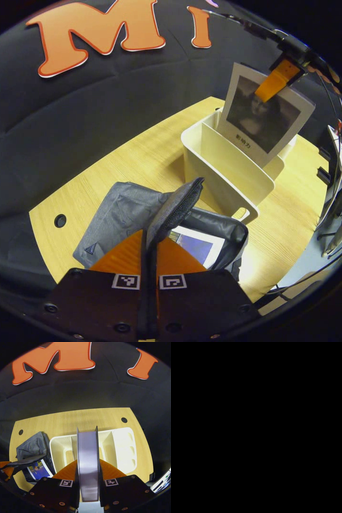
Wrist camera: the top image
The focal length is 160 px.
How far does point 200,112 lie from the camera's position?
68.5cm

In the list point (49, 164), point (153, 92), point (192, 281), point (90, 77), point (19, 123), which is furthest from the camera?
point (153, 92)

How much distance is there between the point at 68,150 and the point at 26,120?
188mm

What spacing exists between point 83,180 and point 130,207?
0.248 meters

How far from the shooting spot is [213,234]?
0.317 m

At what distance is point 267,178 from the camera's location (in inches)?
11.81

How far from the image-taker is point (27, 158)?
286mm

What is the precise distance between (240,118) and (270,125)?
0.078 m

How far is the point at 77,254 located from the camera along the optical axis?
308mm

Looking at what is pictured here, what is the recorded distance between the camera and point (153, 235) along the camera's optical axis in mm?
113

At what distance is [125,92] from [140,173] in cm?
30.7

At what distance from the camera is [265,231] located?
1.106ft

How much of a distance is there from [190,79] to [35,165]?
70.3 cm

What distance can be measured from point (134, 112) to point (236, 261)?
59.2cm

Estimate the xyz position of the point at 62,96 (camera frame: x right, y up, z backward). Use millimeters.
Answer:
(-256, 217, -260)

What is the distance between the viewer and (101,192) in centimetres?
45.9

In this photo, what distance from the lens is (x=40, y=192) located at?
39.7cm

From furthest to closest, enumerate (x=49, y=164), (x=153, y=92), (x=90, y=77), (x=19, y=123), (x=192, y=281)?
(x=153, y=92) → (x=49, y=164) → (x=90, y=77) → (x=19, y=123) → (x=192, y=281)

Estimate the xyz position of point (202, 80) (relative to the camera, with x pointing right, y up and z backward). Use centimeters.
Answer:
(17.1, 48.7, -59.9)

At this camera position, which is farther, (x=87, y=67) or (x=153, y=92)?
(x=153, y=92)

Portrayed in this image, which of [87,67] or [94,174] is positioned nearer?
[87,67]

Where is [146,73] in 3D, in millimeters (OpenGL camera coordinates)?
(-63, 359, -391)

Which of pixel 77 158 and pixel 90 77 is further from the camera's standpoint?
pixel 77 158
